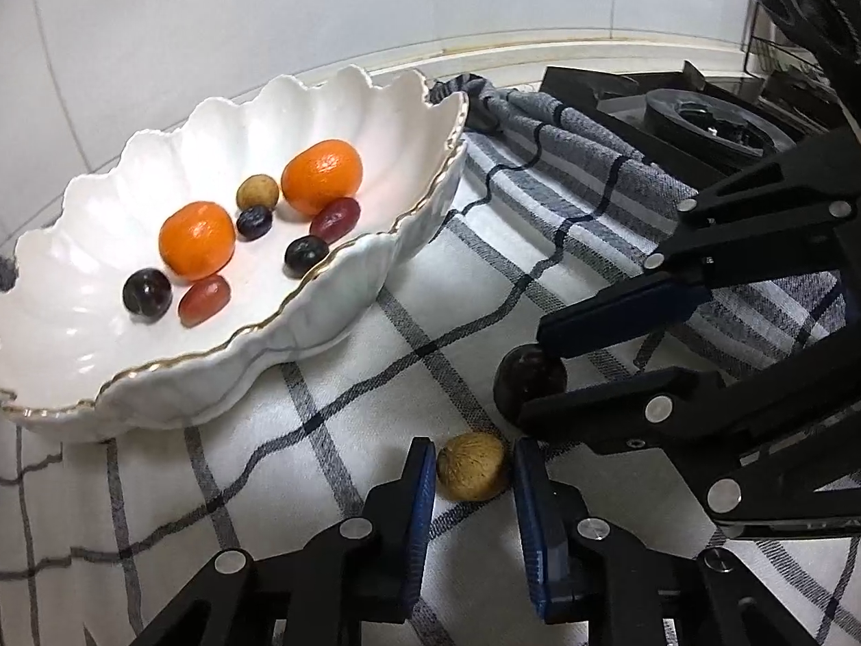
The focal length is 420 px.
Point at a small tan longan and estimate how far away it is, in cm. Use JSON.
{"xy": [472, 471], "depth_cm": 11.8}
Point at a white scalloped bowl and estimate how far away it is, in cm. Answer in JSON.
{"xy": [126, 385], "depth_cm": 7.6}
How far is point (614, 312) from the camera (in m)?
0.125
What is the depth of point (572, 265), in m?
0.195
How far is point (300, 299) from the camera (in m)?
0.098
